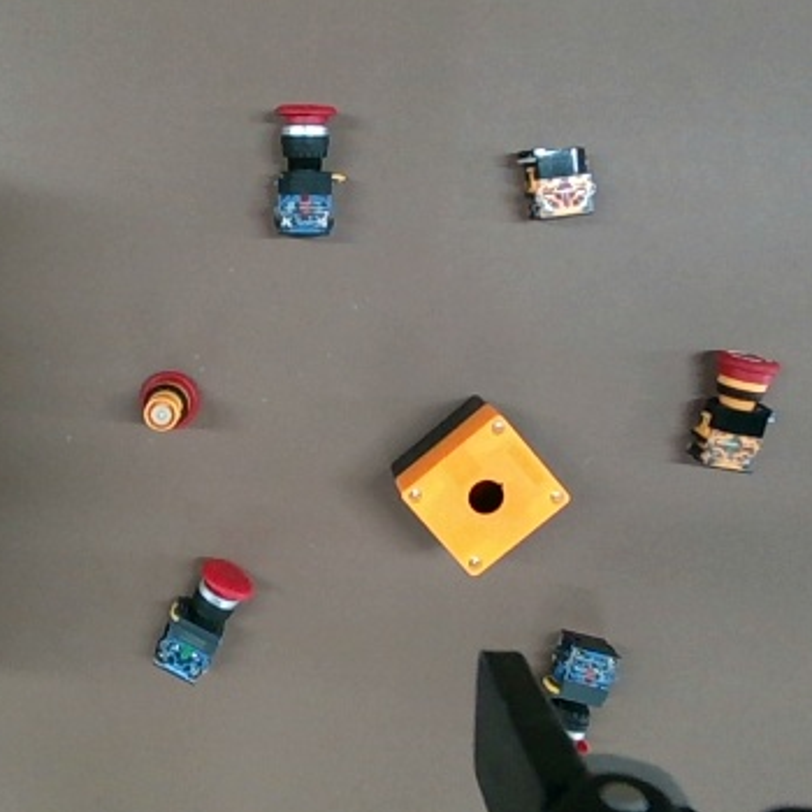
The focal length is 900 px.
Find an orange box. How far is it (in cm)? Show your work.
Position in the image: (474, 481)
Endpoints: (429, 527), (526, 444)
Size in the image = √((526 − 429)² + (527 − 444)²) = 128 px
Physical size ≈ 7.7 cm
Distance = focal length × physical size / size in the image = 900 × 7.7 / 128 = 54.1 cm
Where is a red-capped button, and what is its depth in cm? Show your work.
Position in the image: (226, 578)
Endpoints: (202, 568), (252, 593)
Size in the image = √((252 − 202)² + (593 − 568)²) = 56 px
Physical size ≈ 3.7 cm
Distance = focal length × physical size / size in the image = 900 × 3.7 / 56 = 59.5 cm
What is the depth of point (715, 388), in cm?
59.9
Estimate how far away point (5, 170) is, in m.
0.57
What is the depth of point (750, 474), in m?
0.61
